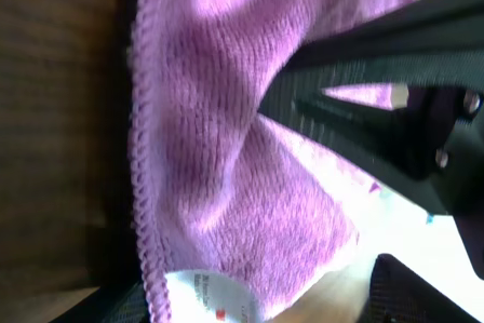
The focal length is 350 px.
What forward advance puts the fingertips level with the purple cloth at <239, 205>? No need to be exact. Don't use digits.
one inch

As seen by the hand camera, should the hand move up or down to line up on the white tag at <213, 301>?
down

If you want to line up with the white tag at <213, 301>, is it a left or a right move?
left

